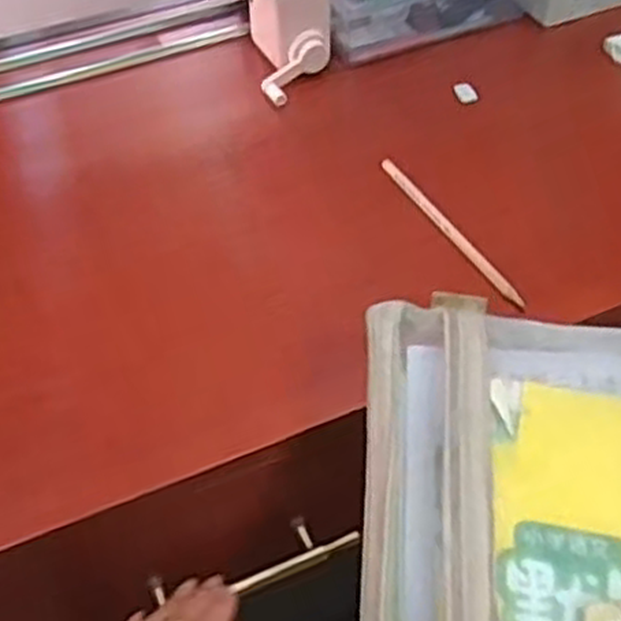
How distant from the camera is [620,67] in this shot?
0.736 meters

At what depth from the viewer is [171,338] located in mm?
550

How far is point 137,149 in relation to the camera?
654mm

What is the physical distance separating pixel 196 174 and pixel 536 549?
1.301ft

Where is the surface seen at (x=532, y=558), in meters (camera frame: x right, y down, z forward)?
(0.085, 0.095, 0.342)

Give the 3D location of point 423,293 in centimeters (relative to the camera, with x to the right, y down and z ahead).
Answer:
(7.2, -1.1, 56.0)

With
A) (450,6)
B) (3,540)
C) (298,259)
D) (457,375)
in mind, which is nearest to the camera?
(457,375)

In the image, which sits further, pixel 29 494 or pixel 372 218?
pixel 372 218

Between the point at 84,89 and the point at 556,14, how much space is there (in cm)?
40.8

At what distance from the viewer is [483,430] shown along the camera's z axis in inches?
14.43

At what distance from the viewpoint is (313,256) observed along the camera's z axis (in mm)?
591

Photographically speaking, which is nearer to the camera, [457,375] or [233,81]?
[457,375]

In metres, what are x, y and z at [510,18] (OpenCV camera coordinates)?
(0.177, -0.259, 0.769)

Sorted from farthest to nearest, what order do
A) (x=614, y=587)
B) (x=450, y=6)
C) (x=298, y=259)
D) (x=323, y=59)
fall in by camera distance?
(x=450, y=6) → (x=323, y=59) → (x=298, y=259) → (x=614, y=587)

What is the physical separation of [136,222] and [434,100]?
266mm

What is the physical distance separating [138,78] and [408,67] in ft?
0.748

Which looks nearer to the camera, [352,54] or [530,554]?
[530,554]

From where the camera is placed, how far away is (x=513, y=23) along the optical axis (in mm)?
753

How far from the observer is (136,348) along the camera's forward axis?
54.2cm

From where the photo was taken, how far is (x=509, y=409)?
0.371 metres

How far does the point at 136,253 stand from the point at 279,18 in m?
0.232

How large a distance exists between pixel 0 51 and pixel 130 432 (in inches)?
16.67

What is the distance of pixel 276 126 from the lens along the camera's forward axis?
67.6 centimetres
